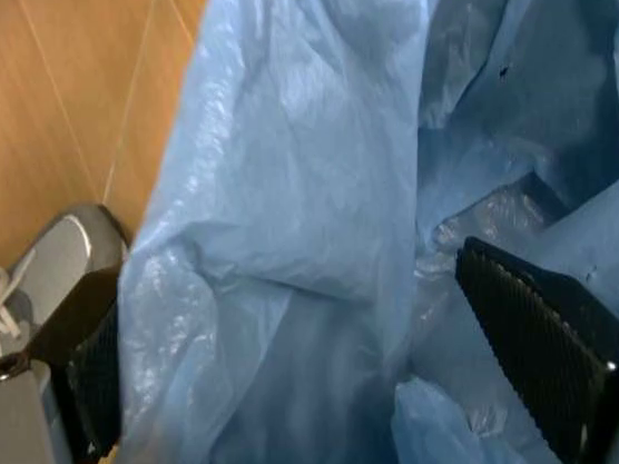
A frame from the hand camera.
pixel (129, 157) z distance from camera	344 millimeters
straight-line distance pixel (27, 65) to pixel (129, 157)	149 millimeters
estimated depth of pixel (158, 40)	358 millimeters
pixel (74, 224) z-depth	288 millimeters
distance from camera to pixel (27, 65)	368 millimeters
